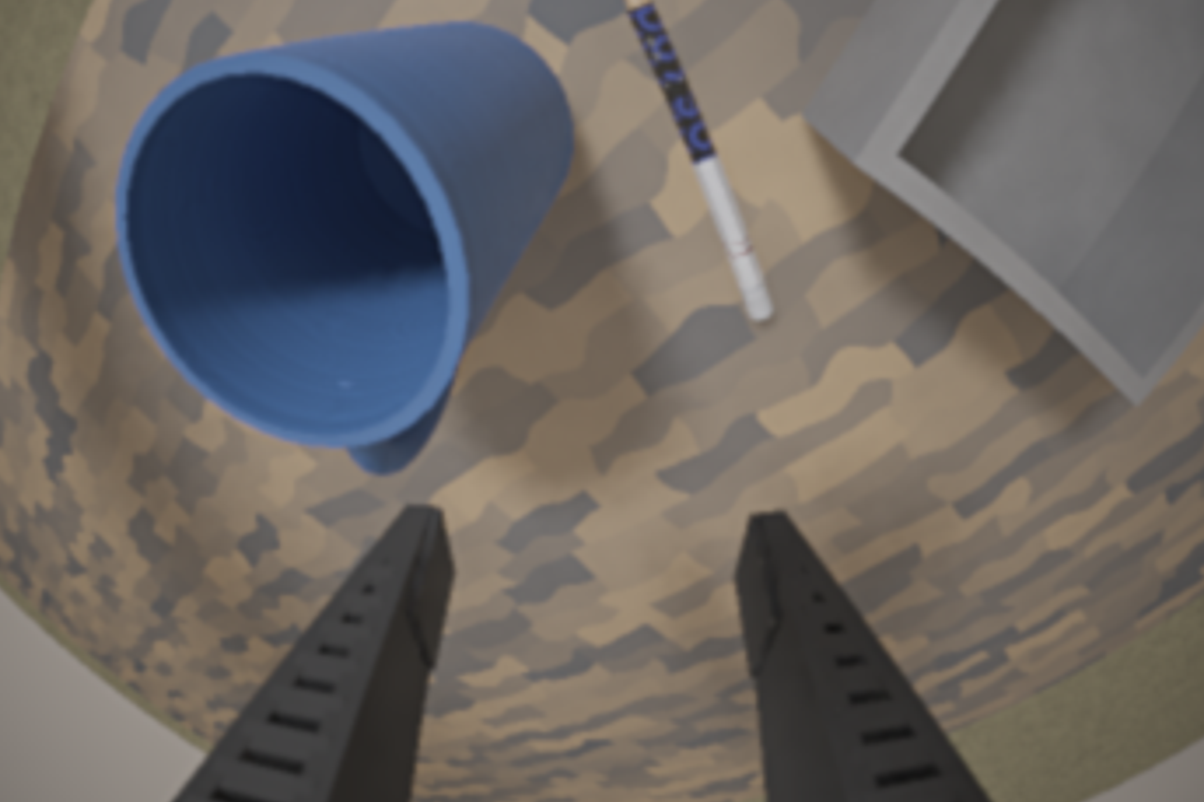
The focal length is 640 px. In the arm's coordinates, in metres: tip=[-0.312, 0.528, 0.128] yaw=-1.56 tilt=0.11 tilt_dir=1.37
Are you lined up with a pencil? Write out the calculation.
Pencil: at (694, 141)
Spot straight below the gripper: (641, 244)
Error right in the picture ≈ 0.015 m
Error up in the picture ≈ 0.038 m
Picture right, in the arm's axes = (cos(yaw), sin(yaw)) = (cos(-1.56), sin(-1.56)) = (0.011, -1.000)
Picture up, in the arm's axes = (-sin(yaw), cos(yaw)) = (1.000, 0.011)
Move = error right * picture right + error up * picture up = 0.015 * (0.011, -1.000) + 0.038 * (1.000, 0.011) = (0.038, -0.015) m
New position = tip + move = (-0.312, 0.528) + (0.038, -0.015) = (-0.274, 0.513) m
Distance to move = sqrt(0.038^2 + (-0.015)^2) = 0.041 m
Lined up (within 0.02 m)? 0.041 >= 0.02, so no
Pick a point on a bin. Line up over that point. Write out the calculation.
Bin: at (1118, 22)
Spot straight below the gripper: (641, 244)
Error right in the picture ≈ 0.160 m
Error up in the picture ≈ 0.098 m
Picture right, in the arm's axes = (cos(yaw), sin(yaw)) = (cos(-1.56), sin(-1.56)) = (0.011, -1.000)
Picture up, in the arm's axes = (-sin(yaw), cos(yaw)) = (1.000, 0.011)
Move = error right * picture right + error up * picture up = 0.160 * (0.011, -1.000) + 0.098 * (1.000, 0.011) = (0.100, -0.159) m
New position = tip + move = (-0.312, 0.528) + (0.100, -0.159) = (-0.212, 0.369) m
Distance to move = sqrt(0.100^2 + (-0.159)^2) = 0.188 m
Already lined up (within 0.02 m)? 0.188 >= 0.02, so no
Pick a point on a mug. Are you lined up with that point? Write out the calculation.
Mug: at (334, 229)
Spot straight below the gripper: (641, 244)
Error right in the picture ≈ -0.089 m
Error up in the picture ≈ 0.017 m
Picture right, in the arm's axes = (cos(yaw), sin(yaw)) = (cos(-1.56), sin(-1.56)) = (0.011, -1.000)
Picture up, in the arm's axes = (-sin(yaw), cos(yaw)) = (1.000, 0.011)
Move = error right * picture right + error up * picture up = -0.089 * (0.011, -1.000) + 0.017 * (1.000, 0.011) = (0.016, 0.089) m
New position = tip + move = (-0.312, 0.528) + (0.016, 0.089) = (-0.296, 0.617) m
Distance to move = sqrt(0.016^2 + 0.089^2) = 0.090 m
Lined up (within 0.02 m)? 0.090 >= 0.02, so no
